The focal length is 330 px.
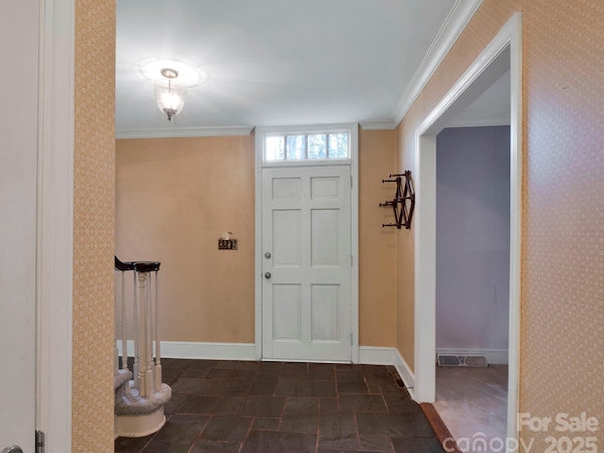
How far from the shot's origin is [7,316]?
1.90ft

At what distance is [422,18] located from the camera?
1.85 m

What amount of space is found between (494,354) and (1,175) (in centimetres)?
408

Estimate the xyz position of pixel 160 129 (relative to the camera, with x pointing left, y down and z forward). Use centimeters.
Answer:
(158, -108, 369)

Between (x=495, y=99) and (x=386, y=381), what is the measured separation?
2.69 meters

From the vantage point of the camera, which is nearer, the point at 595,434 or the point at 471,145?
the point at 595,434

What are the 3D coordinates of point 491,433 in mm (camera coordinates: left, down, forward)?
(-1253, 1371, 2201)

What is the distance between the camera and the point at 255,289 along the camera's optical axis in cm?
362

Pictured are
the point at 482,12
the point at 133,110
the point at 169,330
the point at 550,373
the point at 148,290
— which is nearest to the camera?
the point at 550,373

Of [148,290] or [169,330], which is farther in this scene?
[169,330]

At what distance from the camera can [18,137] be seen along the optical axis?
602 millimetres

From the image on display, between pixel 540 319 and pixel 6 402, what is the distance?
56.7 inches

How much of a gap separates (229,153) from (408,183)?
6.36 feet

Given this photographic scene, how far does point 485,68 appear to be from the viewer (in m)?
1.52

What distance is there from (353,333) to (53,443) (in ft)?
10.1

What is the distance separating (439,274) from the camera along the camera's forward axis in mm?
3525

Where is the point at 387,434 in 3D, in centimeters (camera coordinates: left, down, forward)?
(-57, 139, 221)

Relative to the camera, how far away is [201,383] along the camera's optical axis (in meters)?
2.98

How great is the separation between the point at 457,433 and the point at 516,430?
1186 millimetres

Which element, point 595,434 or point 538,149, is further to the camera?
point 538,149

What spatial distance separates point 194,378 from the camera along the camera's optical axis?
10.1 feet

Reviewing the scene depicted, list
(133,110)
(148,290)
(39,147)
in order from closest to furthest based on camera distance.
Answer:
(39,147) → (148,290) → (133,110)

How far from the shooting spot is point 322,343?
3.54 meters
